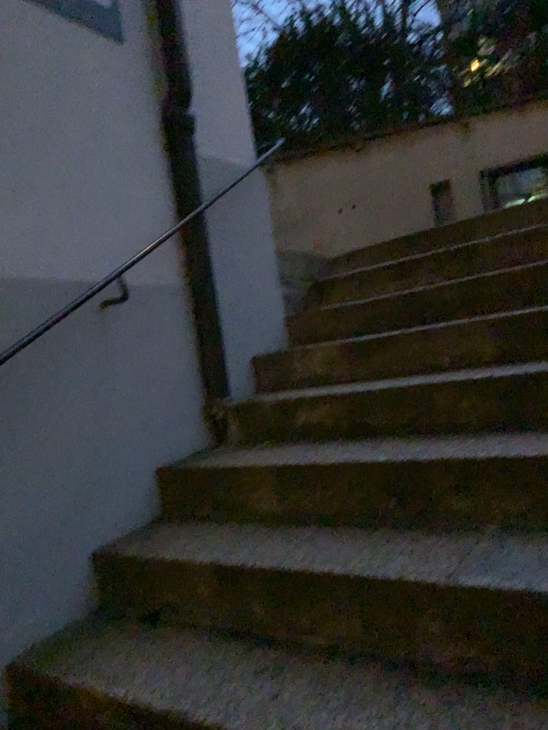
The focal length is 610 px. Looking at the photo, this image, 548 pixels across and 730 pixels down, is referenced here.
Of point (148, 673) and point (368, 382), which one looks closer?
point (148, 673)

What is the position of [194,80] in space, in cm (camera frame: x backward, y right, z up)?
(-273, -35, 125)

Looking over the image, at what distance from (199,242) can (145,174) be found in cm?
34

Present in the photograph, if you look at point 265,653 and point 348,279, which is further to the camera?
point 348,279

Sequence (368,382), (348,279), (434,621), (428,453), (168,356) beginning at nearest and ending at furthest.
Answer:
(434,621) < (428,453) < (368,382) < (168,356) < (348,279)

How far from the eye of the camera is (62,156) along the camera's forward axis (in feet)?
6.64

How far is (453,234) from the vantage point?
296cm

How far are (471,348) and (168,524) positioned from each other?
1210 mm

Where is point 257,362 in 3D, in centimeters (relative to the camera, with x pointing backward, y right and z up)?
(-267, -7, -2)

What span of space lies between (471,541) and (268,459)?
775 millimetres

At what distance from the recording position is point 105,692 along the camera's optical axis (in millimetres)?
1387

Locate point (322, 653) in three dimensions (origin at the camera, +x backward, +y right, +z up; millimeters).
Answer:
(-1370, 112, -668)

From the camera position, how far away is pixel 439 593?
123cm

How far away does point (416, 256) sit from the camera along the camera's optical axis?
9.74 feet

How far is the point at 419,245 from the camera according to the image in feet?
9.99

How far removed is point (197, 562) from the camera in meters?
1.62

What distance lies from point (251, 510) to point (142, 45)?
6.18 feet

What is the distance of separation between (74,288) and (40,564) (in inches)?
34.0

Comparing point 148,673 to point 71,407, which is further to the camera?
point 71,407

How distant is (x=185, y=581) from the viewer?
1.64m

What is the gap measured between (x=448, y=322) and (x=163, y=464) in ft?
3.97

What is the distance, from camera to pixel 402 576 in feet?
4.31

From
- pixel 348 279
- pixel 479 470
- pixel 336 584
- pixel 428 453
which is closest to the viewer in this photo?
pixel 336 584
